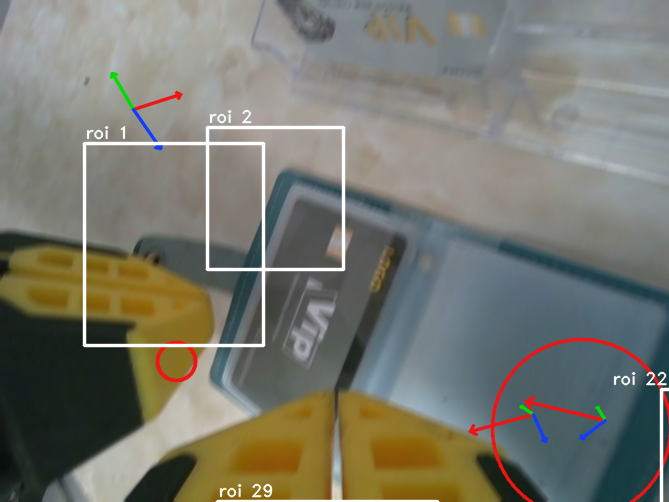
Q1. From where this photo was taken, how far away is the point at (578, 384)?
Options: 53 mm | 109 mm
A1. 109 mm

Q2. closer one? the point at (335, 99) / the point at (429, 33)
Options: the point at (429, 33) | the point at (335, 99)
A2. the point at (429, 33)

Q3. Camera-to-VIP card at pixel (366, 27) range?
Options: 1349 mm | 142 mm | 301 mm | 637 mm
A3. 142 mm

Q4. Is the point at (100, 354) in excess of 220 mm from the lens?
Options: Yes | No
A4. No

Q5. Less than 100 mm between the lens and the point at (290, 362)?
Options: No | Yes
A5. No

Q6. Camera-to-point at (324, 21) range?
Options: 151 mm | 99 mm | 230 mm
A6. 151 mm

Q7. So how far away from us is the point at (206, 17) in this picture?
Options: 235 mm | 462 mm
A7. 235 mm

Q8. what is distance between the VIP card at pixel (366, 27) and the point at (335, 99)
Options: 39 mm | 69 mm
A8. 39 mm

